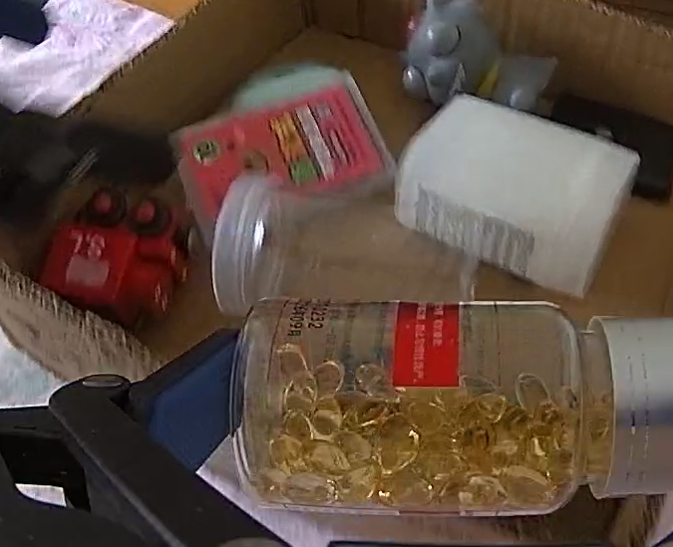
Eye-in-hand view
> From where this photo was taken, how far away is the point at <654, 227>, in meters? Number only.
0.309
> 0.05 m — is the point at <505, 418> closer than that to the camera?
nope
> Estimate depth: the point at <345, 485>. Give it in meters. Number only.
0.118
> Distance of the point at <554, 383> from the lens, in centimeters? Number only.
11.9
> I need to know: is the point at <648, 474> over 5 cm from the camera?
yep
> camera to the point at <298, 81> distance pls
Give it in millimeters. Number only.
343
